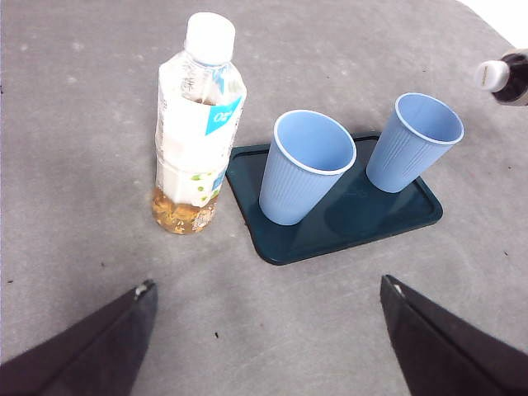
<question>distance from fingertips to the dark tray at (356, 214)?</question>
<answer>34.7 centimetres</answer>
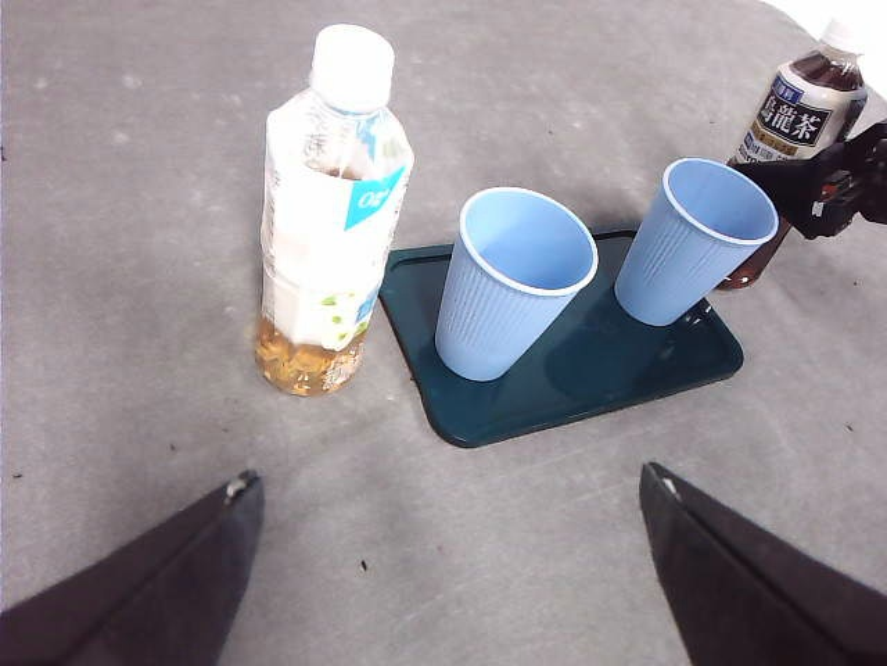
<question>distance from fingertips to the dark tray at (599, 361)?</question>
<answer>34.8 centimetres</answer>
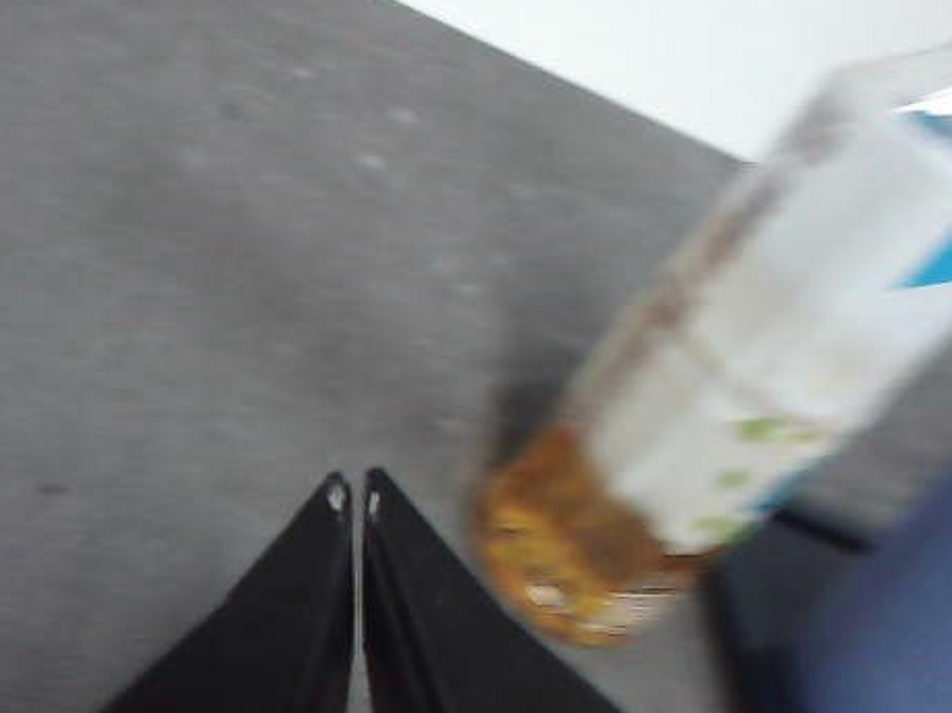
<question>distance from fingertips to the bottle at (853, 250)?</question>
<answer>14.2 centimetres</answer>
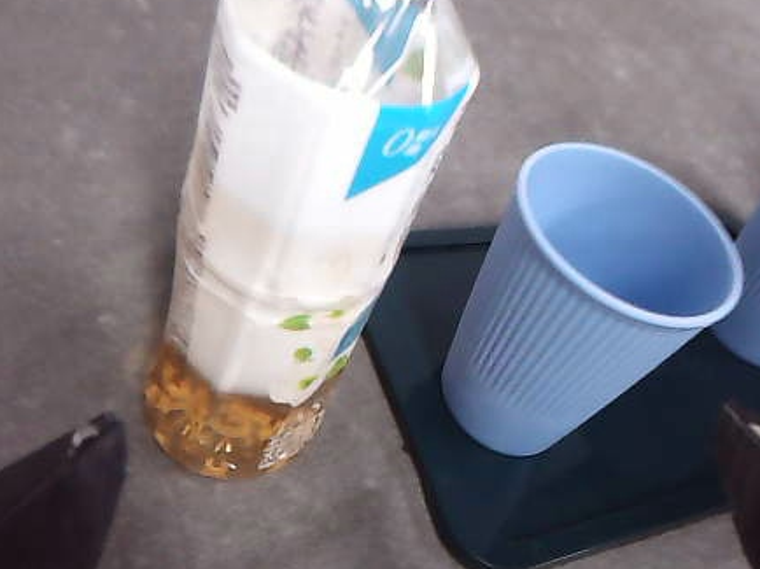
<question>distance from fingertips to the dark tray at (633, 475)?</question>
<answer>23.4 centimetres</answer>
